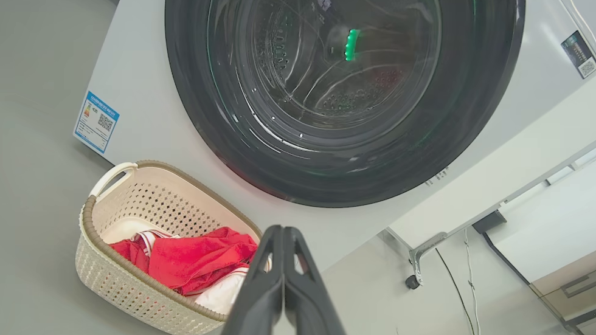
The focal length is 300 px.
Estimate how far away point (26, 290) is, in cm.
38.0
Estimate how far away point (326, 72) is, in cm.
46.6
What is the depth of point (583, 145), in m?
0.892
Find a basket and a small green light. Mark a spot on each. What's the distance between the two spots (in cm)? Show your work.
Basket: pixel (156, 198), depth ≈ 54.0 cm
Small green light: pixel (353, 31), depth ≈ 42.9 cm
Gap across the image ≈ 41.4 cm
Depth gap = 54.0 - 42.9 = 11.1 cm
Straight-line distance = √(gap across the image² + depth gap²) = √(41.4² + 11.1²) = 42.9 cm
